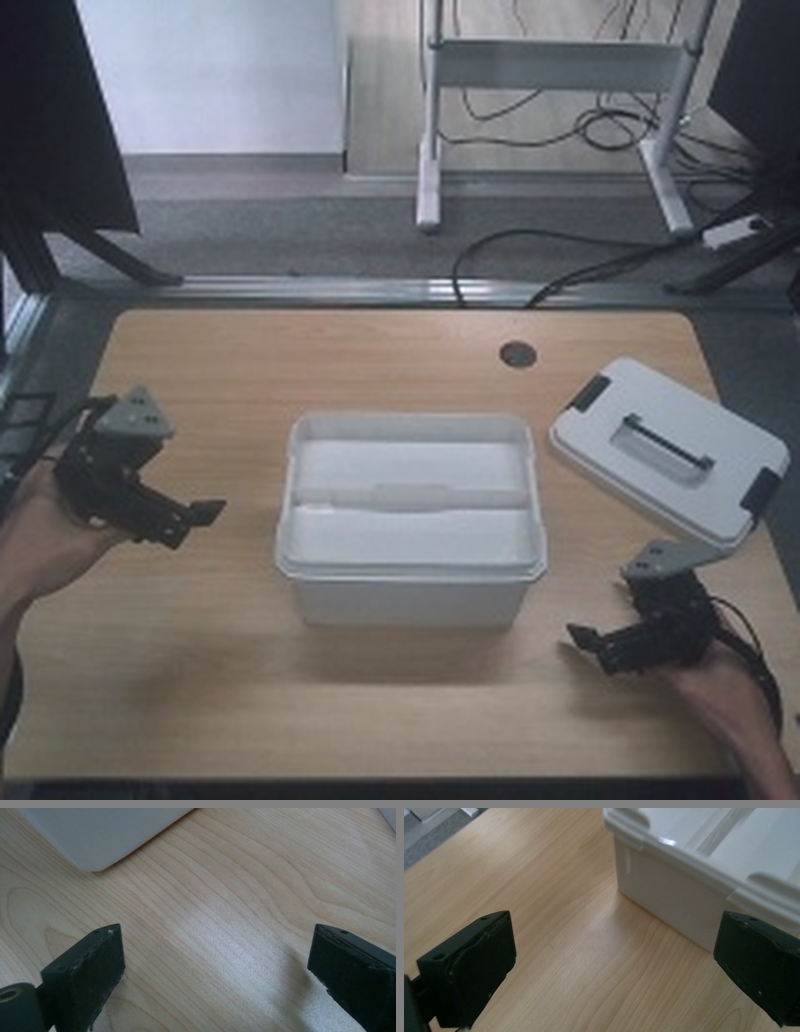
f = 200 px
<question>dist the box near (98, 836) to the spot at pixel (383, 824)?</question>
<answer>19.2 cm</answer>
<question>is the camera less than 20 cm away from the box near (98, 836)
Yes or no?</question>
<answer>yes</answer>
<question>Given the spot at pixel (272, 848) and the spot at pixel (185, 959), return the one farther from the camera.</question>
<answer>the spot at pixel (272, 848)</answer>
<question>Please report the distance between the lens and the spot at pixel (372, 881).</question>
<answer>12.6 cm</answer>
<question>Is the spot at pixel (153, 908) nearer to the point the photo was taken from than the spot at pixel (383, 824)? Yes or no?</question>
<answer>yes</answer>
